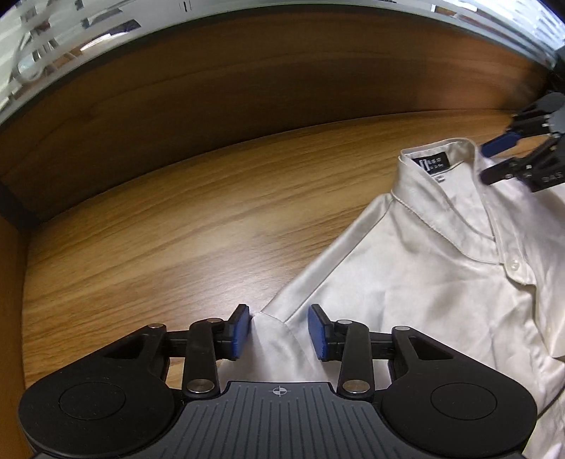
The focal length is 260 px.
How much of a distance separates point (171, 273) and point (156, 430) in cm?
13.9

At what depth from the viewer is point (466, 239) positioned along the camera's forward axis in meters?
0.17

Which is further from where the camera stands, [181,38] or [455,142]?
[455,142]

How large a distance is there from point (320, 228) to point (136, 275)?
0.439ft

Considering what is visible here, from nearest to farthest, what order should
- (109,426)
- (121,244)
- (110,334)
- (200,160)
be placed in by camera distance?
(109,426) < (110,334) < (121,244) < (200,160)

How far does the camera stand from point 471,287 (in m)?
0.15

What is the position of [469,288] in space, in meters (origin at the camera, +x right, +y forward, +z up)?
(0.132, 0.149, -0.039)

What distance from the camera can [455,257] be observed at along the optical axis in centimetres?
16.2

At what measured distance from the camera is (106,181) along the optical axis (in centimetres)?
21.0

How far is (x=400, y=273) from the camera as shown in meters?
0.16

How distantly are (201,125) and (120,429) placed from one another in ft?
0.74

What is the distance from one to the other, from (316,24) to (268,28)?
41 millimetres

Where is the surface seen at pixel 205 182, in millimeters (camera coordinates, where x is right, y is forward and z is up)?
(-63, 210, 39)

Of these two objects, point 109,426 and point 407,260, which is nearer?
point 109,426

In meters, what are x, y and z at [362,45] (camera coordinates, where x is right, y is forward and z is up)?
(0.074, 0.196, 0.173)

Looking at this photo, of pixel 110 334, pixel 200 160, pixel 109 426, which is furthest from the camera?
pixel 200 160

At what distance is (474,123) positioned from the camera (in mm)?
264

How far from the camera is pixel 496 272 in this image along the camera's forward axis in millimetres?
154

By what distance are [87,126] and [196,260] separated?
14.9 cm

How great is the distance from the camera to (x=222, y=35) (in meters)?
0.16

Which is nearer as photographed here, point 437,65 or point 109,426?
point 109,426

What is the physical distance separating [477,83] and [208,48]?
0.35 m

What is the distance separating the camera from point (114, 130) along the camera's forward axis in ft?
0.59
